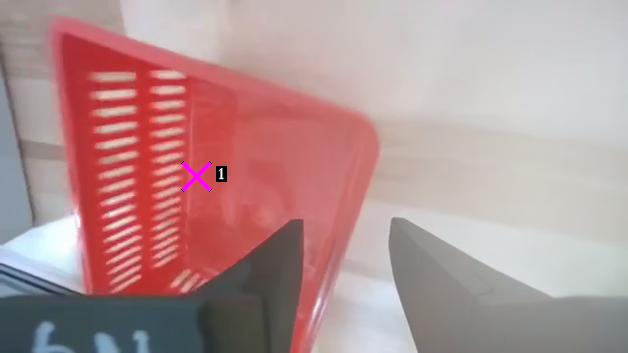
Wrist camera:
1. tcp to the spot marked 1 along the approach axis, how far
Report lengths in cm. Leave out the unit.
5.5
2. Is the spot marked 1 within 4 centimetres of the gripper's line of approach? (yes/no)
No
